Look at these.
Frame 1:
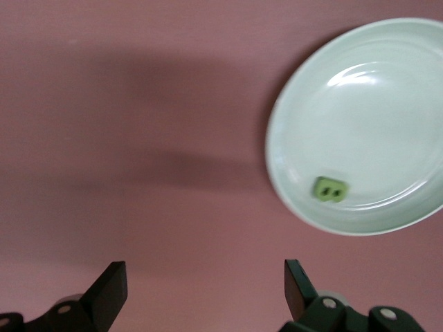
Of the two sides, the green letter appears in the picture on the right.
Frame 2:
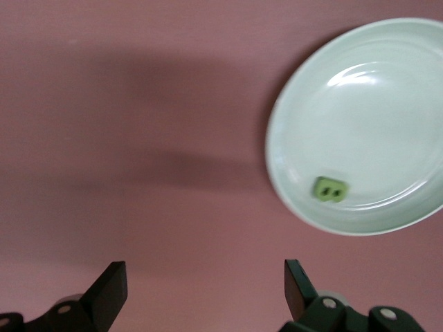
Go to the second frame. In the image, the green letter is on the right.
